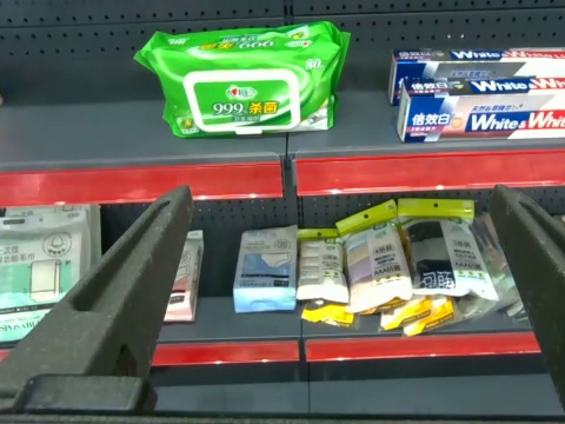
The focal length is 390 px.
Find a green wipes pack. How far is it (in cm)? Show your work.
Pixel: (248, 80)
Edge pixels: (162, 85), (339, 75)
Span in the image = sqrt((339 - 162)^2 + (85 - 75)^2) = 177 px
True span ≈ 18.4 cm
Distance from the camera = focal length * true span / span in the image = 390 * 18.4 / 177 = 40.5 cm
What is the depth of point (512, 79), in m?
0.409
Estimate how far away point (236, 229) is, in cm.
89.5
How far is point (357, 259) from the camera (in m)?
0.799
